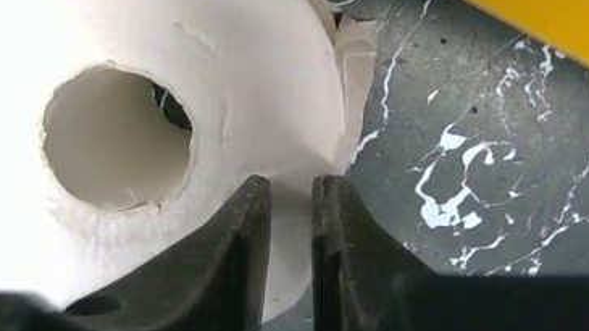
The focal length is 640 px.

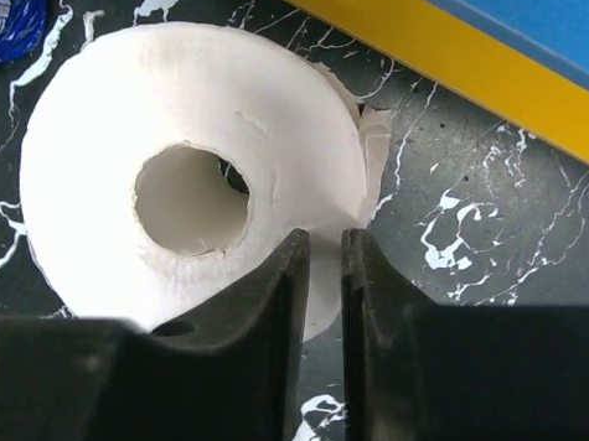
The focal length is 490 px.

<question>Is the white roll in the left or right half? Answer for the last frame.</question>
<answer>Left.</answer>
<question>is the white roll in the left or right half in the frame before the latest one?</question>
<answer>Left.</answer>
